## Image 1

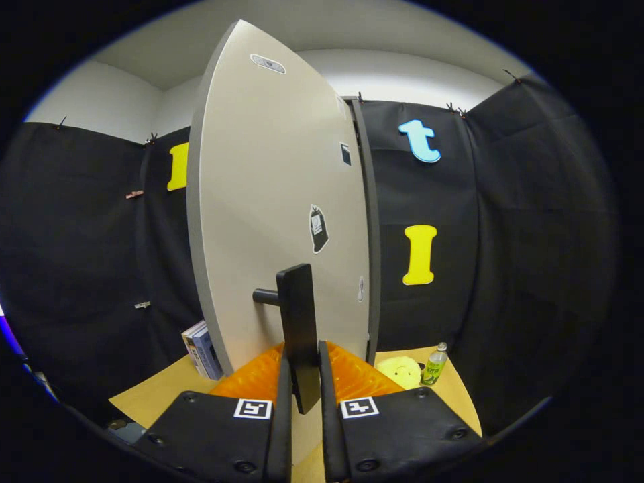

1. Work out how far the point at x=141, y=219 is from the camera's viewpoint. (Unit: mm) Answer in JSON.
{"value_mm": 834}
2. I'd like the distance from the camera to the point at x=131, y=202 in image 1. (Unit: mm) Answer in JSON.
{"value_mm": 791}
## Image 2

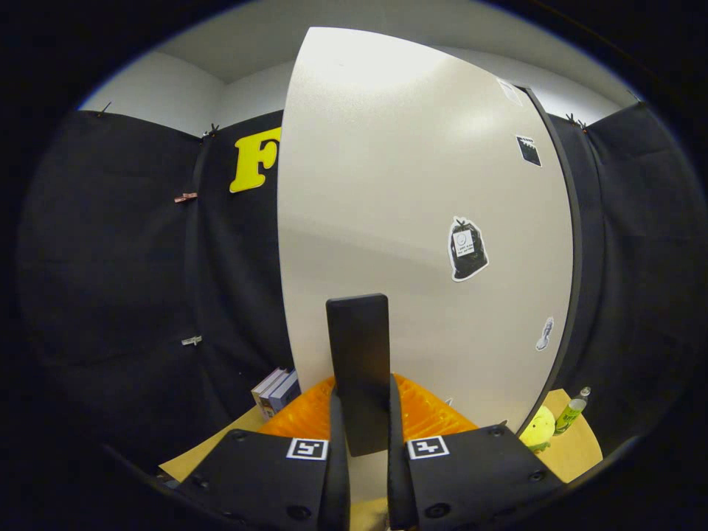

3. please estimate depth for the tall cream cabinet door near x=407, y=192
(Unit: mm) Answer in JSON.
{"value_mm": 148}
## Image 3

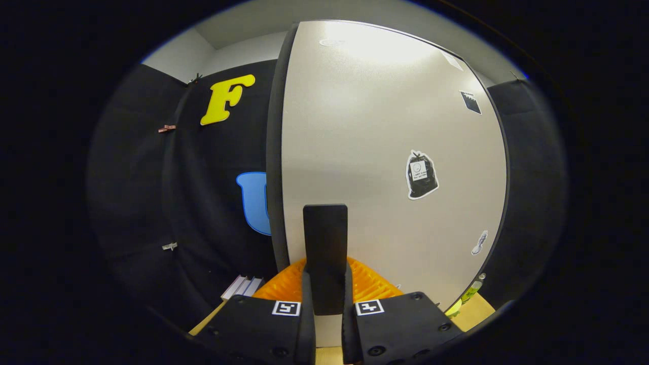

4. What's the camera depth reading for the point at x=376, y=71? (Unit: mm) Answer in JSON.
{"value_mm": 137}
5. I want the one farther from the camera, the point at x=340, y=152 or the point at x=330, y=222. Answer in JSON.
{"value": "point at x=340, y=152"}
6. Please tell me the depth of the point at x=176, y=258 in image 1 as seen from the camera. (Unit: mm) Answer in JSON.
{"value_mm": 865}
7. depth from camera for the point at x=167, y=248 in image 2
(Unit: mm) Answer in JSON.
{"value_mm": 767}
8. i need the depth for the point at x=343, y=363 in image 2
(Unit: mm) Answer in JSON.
{"value_mm": 115}
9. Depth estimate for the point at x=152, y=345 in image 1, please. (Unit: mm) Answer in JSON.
{"value_mm": 795}
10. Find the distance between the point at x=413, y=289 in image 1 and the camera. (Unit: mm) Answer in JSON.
{"value_mm": 985}
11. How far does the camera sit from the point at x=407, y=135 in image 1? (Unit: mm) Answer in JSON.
{"value_mm": 891}
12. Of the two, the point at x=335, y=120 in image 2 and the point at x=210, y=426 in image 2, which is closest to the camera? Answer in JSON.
{"value": "point at x=335, y=120 in image 2"}
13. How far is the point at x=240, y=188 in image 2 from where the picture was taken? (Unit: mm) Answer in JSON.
{"value_mm": 813}
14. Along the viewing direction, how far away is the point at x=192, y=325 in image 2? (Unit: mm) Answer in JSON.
{"value_mm": 848}
